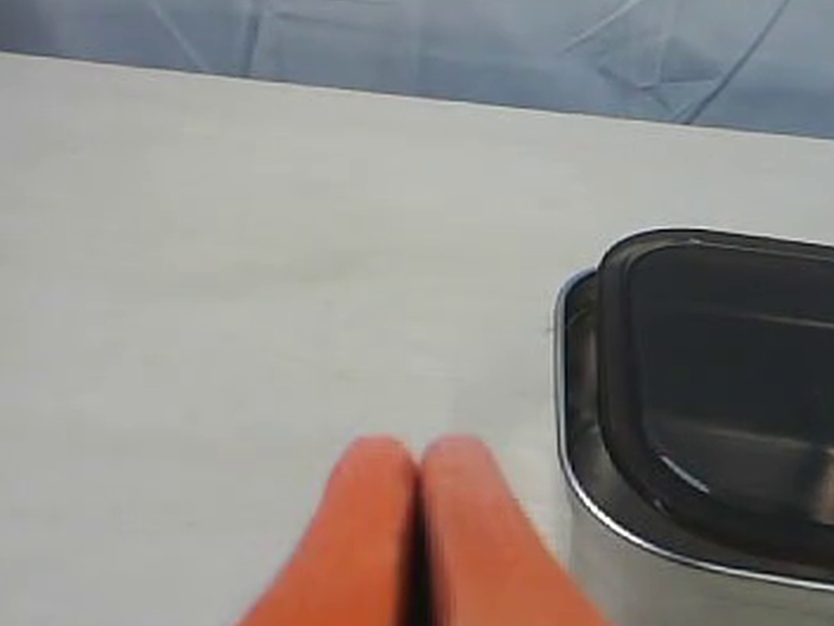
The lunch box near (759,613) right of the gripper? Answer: Yep.
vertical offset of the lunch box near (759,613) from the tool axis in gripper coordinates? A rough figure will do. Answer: Down by 5 inches.
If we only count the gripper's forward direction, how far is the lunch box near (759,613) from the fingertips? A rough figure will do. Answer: 6 inches.
